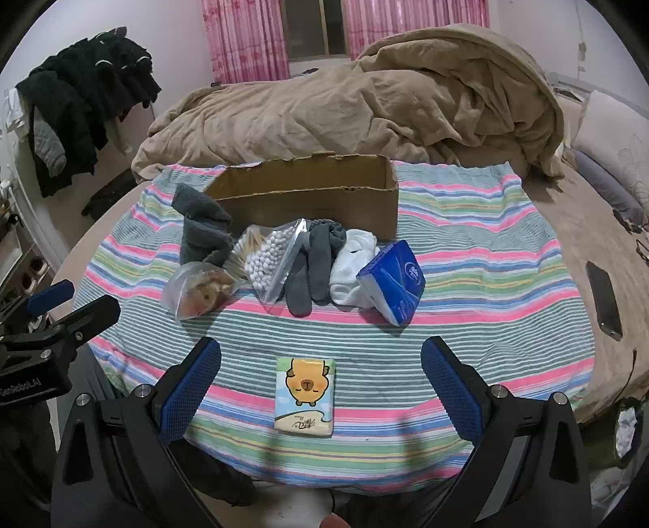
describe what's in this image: Two black grippers with blue pads face a striped cloth on a bed holding a cardboard box, rolled socks, clear plastic bags, a blue packet and a small pack with a cartoon animal, with a rumpled duvet and hanging clothes behind.
Would the open cardboard box at column 315, row 199 be more than 8in from the camera in this shot? Yes
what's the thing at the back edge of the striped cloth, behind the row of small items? It's an open cardboard box.
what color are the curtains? The curtains are pink.
